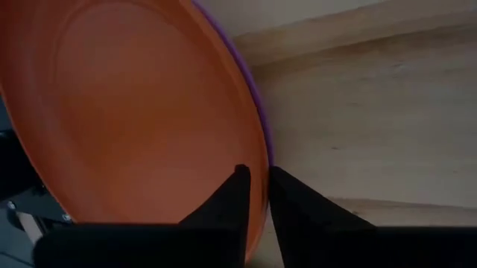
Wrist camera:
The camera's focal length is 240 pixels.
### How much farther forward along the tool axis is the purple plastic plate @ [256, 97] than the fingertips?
0.007 m

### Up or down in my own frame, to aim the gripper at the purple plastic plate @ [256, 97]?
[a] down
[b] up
b

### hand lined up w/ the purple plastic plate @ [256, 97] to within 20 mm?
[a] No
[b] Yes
a

